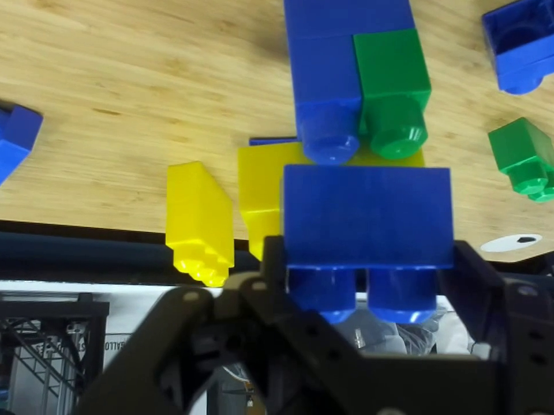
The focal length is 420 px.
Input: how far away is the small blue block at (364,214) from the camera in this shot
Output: 15.2 cm
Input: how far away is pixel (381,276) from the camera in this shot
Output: 15.4 cm
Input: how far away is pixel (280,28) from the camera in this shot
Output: 24.9 cm
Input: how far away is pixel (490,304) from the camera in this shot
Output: 12.7 cm
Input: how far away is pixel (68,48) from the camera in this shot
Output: 25.6 cm
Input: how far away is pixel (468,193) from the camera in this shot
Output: 48.3 cm
